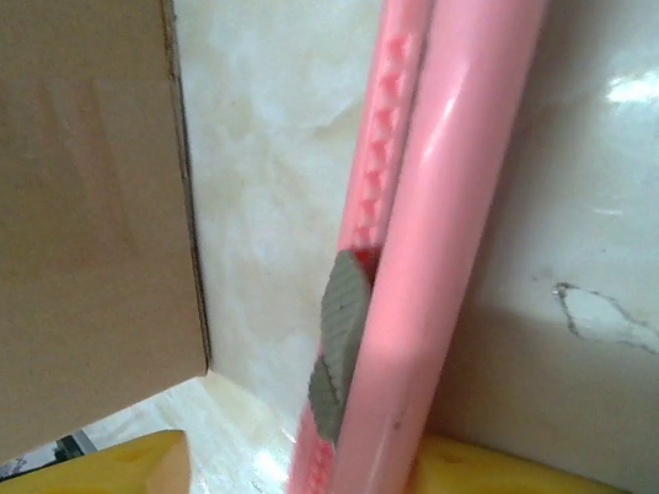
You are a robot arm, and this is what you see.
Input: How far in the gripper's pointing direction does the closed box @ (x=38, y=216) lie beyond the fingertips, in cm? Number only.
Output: 3.3
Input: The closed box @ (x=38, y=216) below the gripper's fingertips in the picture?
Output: Nope
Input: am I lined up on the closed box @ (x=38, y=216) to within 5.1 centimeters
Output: Nope
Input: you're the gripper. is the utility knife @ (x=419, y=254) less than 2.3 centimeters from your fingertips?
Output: Nope
